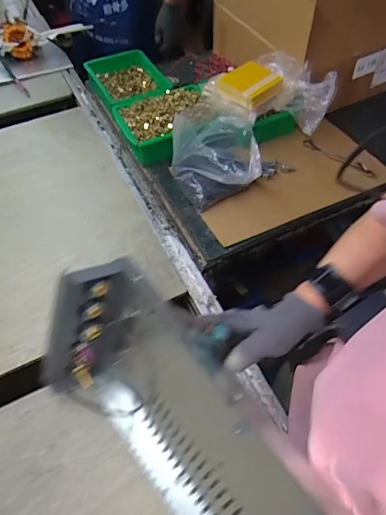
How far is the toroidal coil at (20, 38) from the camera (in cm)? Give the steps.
Opposite edges: (19, 20), (19, 60)
Actual span ~ 12.8 cm
Apparent span = 60 - 20 = 40 px
Focal length ~ 370 px
Distance = focal length * actual span / apparent span = 370 * 12.8 / 40 = 118.4 cm
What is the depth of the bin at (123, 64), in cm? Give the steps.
Opposite edges: (94, 91), (156, 66)
Actual span ~ 19.3 cm
Apparent span = sqrt((156 - 94)**2 + (91 - 66)**2) = 67 px
Distance = focal length * actual span / apparent span = 370 * 19.3 / 67 = 106.6 cm
